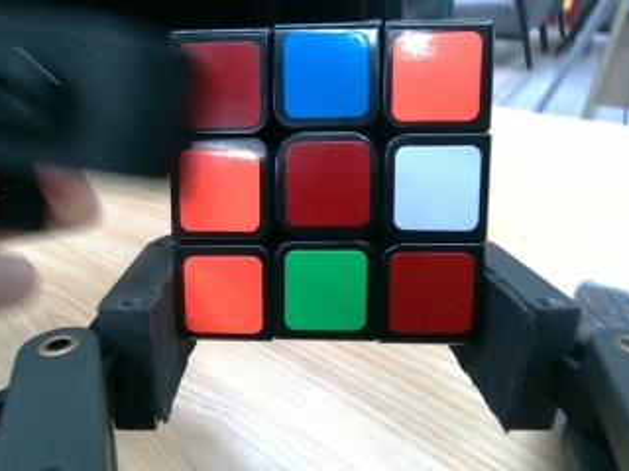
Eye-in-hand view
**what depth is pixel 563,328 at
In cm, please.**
6.8 cm

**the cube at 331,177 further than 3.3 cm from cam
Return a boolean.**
true

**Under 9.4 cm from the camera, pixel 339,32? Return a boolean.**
true

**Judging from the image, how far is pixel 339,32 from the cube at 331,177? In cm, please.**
2.4 cm

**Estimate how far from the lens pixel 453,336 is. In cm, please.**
7.9 cm

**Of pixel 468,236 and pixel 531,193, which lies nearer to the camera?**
pixel 468,236

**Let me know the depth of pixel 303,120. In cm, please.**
7.4 cm

